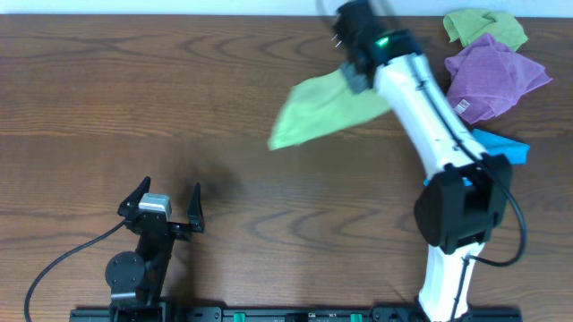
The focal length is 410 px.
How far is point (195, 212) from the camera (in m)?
0.693
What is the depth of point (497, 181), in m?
0.472
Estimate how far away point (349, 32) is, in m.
0.650
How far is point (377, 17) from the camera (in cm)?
62.6
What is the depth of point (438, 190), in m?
0.472
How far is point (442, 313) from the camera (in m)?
0.645
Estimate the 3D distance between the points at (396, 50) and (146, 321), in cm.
54.0
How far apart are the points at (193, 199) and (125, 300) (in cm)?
20.3
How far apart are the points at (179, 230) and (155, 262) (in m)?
0.063
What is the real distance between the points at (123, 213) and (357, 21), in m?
0.496
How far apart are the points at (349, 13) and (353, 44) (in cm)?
4.7
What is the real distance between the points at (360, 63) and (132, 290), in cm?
45.1
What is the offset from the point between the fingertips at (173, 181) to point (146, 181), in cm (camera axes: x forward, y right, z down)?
-1.0, -4.6, 0.0
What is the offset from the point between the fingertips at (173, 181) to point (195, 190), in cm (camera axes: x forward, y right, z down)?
-2.0, 4.5, 1.6
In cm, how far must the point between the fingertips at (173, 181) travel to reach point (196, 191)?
5.5
